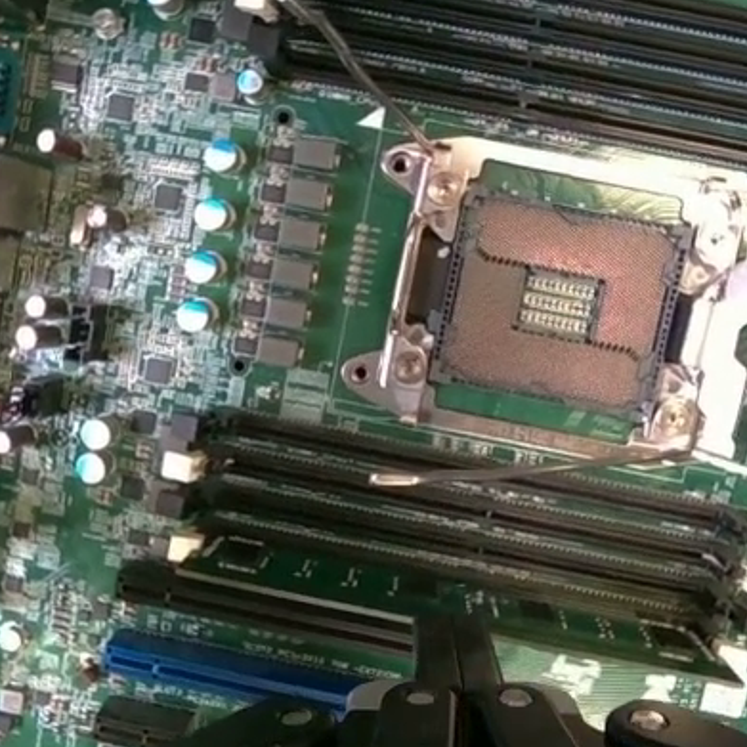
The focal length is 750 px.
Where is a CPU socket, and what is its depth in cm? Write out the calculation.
Pixel: (576, 283)
Endpoints: (400, 265), (740, 330)
Size in pixels = √((740 − 400)² + (330 − 265)²) = 346 px
True size ≈ 8.7 cm
Depth = focal length × true size ÷ size in pixels = 750 × 8.7 ÷ 346 = 18.9 cm
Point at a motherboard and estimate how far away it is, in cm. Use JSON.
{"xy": [675, 249], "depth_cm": 19.4}
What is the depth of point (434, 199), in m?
0.191
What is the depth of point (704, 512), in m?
0.197
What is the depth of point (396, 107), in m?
0.195
